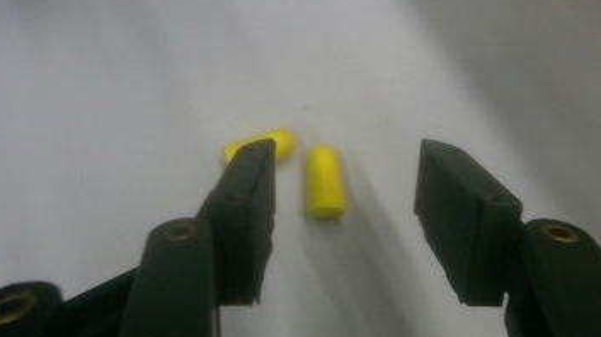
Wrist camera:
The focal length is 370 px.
Question: Estimate how far from the lens the small yellow cylinder seen at (327, 203) is. Answer in cm. Just the number.
Answer: 11.6

Question: What is the longest measurement of the small yellow cylinder seen at (327, 203) in cm? Just the number.
Answer: 2.4

Question: how wide would u say the small yellow cylinder seen at (327, 203) is
Answer in cm. Just the number.
Answer: 1.1

